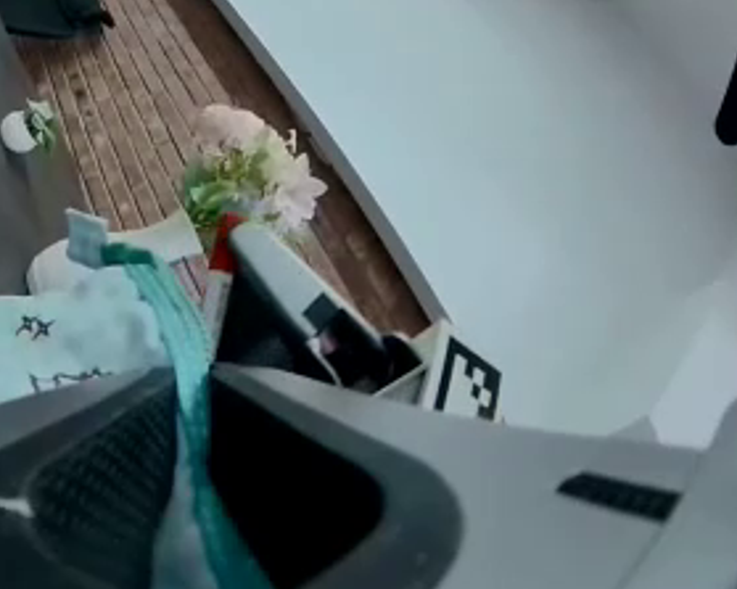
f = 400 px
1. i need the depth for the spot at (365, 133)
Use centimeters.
I'd estimate 105.0 centimeters.
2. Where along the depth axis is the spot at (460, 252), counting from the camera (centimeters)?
Looks like 106.1 centimeters.
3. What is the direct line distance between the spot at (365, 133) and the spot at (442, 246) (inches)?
Straight line: 14.0 inches.
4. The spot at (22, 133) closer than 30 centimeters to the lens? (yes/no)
No
